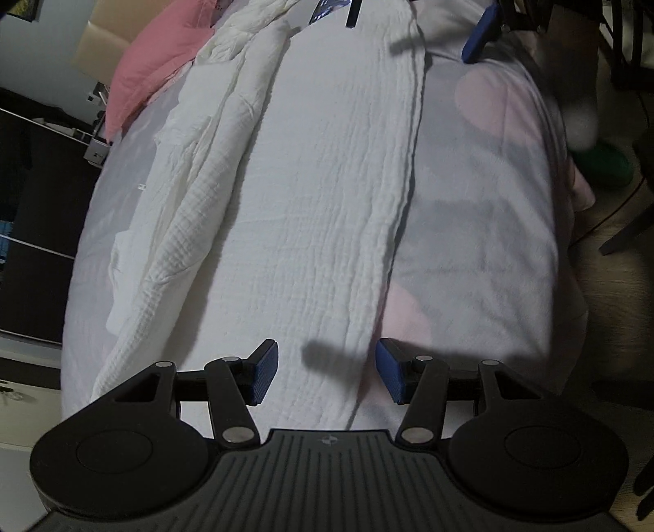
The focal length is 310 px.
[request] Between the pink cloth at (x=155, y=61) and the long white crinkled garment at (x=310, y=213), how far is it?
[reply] 88.5 cm
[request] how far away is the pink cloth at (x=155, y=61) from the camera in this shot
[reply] 61.8 cm
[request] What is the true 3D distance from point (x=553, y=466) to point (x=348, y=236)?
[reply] 14.3 cm
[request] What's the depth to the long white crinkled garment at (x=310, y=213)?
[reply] 18.3 cm
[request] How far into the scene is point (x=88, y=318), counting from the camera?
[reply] 57.0 cm
